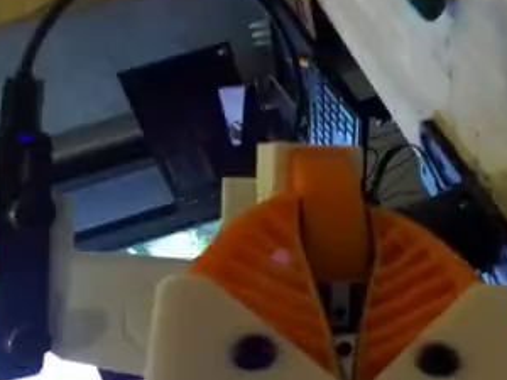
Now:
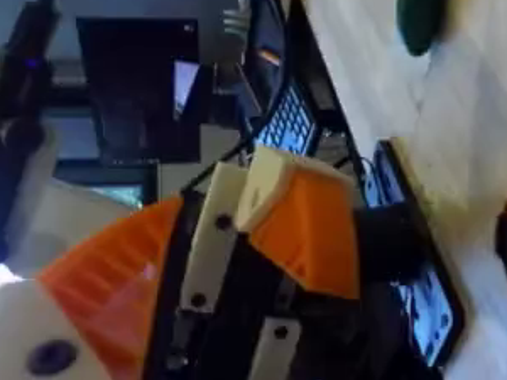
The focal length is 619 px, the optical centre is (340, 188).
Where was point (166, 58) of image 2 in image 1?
[210, 87]
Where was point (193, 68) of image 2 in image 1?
[239, 90]
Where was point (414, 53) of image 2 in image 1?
[429, 17]
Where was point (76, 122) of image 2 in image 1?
[144, 174]
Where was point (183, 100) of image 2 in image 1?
[239, 124]
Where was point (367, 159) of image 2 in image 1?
[415, 145]
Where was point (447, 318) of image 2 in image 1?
out of view
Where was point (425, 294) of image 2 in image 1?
out of view
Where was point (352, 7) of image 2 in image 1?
out of view
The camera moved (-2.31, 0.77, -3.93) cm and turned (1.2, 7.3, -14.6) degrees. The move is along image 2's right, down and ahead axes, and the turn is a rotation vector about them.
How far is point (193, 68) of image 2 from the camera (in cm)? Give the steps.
In image 1: (239, 90)
Lens distortion: small
With the camera's turn undone = (239, 90) rotated by (-1.2, -7.3, 14.6) degrees = (185, 68)
Disparity in x = 185 - 193 = -8 px, too small to triangulate
Estimated depth ≈ 208.4 cm
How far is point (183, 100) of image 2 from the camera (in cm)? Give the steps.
In image 1: (239, 124)
Lens distortion: small
With the camera's turn undone = (239, 124) rotated by (-1.2, -7.3, 14.6) degrees = (176, 101)
Disparity in x = 176 - 183 = -7 px, too small to triangulate
Estimated depth ≈ 214.8 cm
